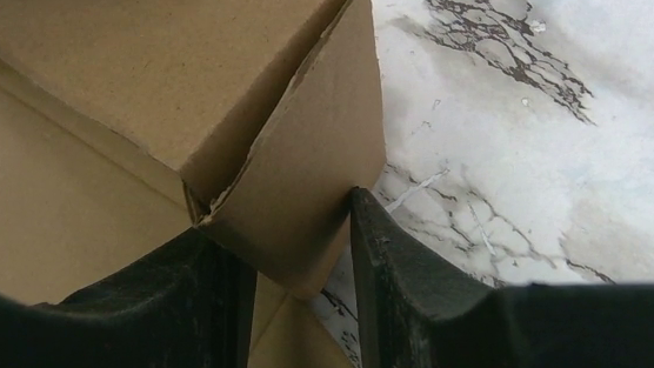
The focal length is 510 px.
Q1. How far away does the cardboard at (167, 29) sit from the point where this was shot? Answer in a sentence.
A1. In camera coordinates, the cardboard at (167, 29) has a depth of 0.090 m.

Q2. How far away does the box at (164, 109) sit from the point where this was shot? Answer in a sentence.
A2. In camera coordinates, the box at (164, 109) has a depth of 0.081 m.

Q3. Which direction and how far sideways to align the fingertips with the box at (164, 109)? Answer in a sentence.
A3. Measured sideways from the fingers, the position of the box at (164, 109) is 0.020 m left.

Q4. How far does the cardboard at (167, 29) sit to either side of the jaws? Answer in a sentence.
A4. The side offset from the fingertips to the cardboard at (167, 29) works out to 0.022 m left.

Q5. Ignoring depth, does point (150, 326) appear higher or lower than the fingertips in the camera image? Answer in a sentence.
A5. In the camera image, point (150, 326) appears lower than the fingertips.

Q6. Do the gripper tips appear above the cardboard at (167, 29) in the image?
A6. No.

